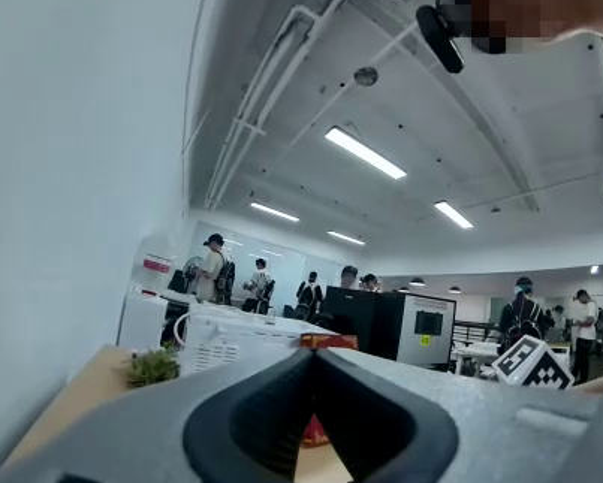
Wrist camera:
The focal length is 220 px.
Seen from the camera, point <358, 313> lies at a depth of 164.7 cm.
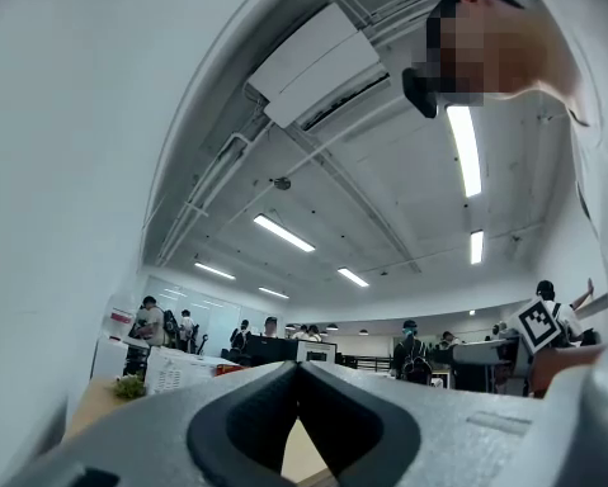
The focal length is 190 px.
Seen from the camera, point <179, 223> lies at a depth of 292.1 cm.
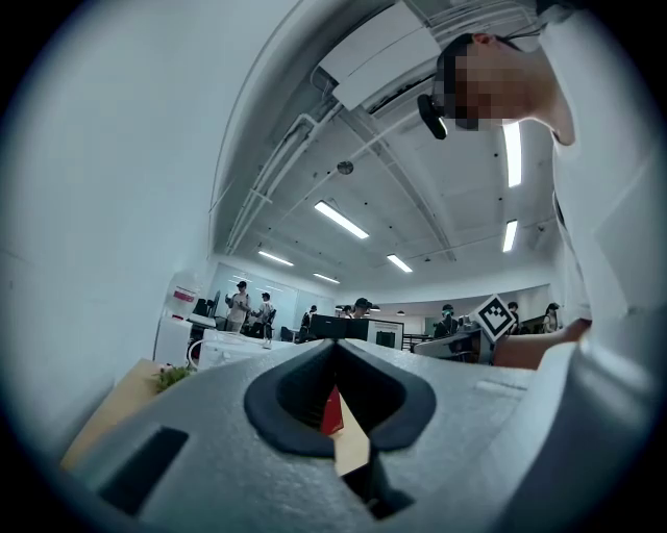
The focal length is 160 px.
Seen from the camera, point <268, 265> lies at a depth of 540.4 cm.
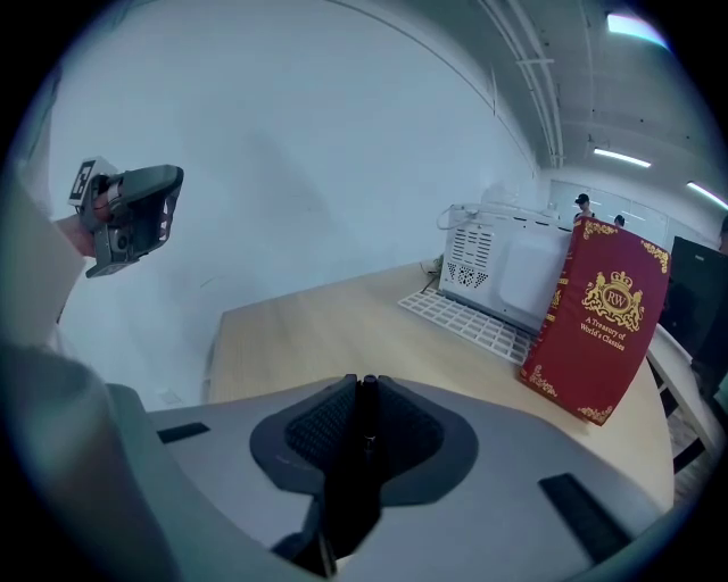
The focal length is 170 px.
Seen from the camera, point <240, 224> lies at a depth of 47.8 cm.
